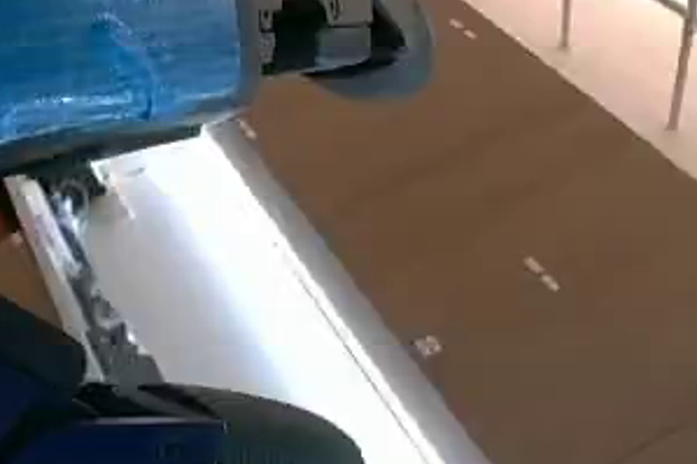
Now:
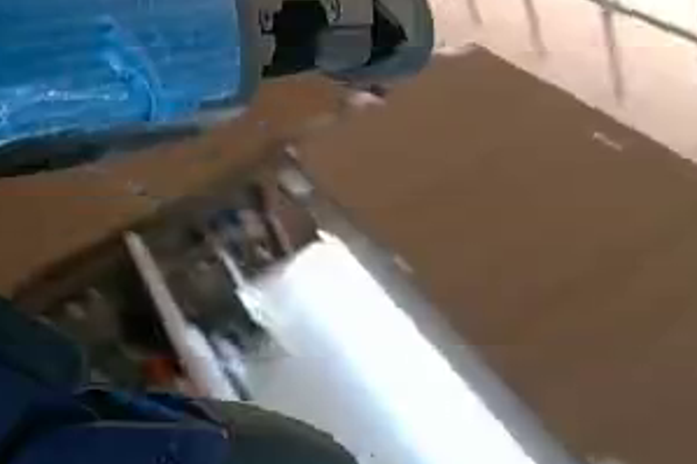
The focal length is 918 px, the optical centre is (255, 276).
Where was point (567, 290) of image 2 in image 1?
[408, 174]
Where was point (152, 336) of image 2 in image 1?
out of view
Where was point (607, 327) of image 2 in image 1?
[441, 213]
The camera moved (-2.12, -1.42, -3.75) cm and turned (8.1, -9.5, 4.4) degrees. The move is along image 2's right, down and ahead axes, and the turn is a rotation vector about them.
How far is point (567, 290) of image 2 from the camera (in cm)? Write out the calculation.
In image 1: (408, 174)
Lens distortion: small
With the camera's turn undone = (408, 174) rotated by (-8.1, 9.5, -4.4) degrees = (565, 285)
Disparity in y = 285 - 290 = -5 px, too small to triangulate
Depth ≈ 271.7 cm
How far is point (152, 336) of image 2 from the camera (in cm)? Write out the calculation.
In image 1: out of view, so can't triangulate
Depth ≈ 314.8 cm
